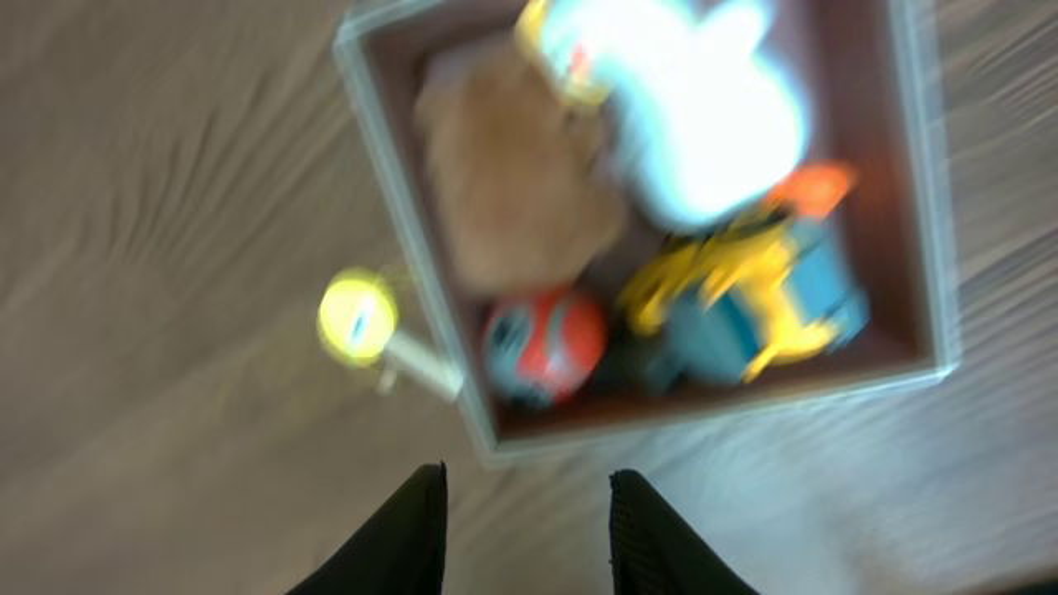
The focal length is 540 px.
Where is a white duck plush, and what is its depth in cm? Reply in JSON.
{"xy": [714, 129], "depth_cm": 21.6}
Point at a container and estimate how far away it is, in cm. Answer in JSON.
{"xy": [857, 43], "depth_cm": 25.4}
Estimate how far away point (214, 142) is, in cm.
32.1
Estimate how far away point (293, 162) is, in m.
0.32
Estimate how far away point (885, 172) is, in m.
0.26
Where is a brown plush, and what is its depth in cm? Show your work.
Location: (531, 214)
Opposite edges: (434, 188), (603, 143)
Size in the image = √((603 - 434)² + (188 - 143)²) = 175 px
Physical size ≈ 7.9 cm
Depth = focal length × physical size / size in the image = 540 × 7.9 / 175 = 24.4 cm
